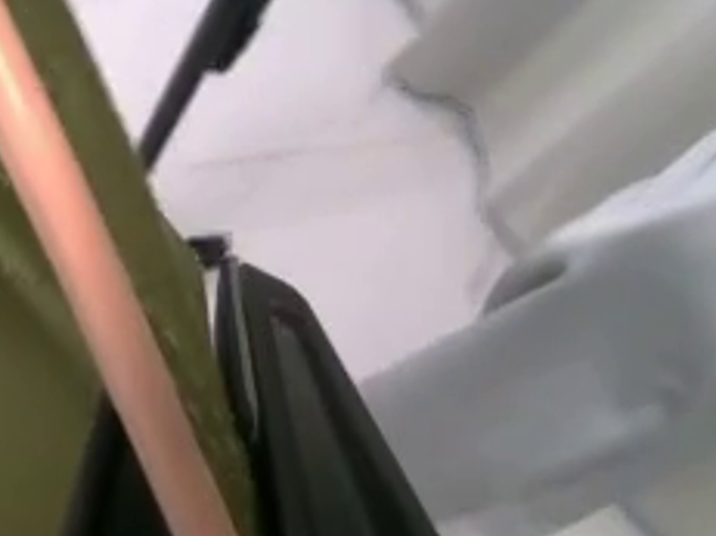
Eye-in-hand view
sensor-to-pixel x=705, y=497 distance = 4 feet
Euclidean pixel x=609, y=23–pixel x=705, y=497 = 2 feet
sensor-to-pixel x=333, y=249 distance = 5 feet
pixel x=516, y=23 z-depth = 5 feet
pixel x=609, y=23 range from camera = 5 feet
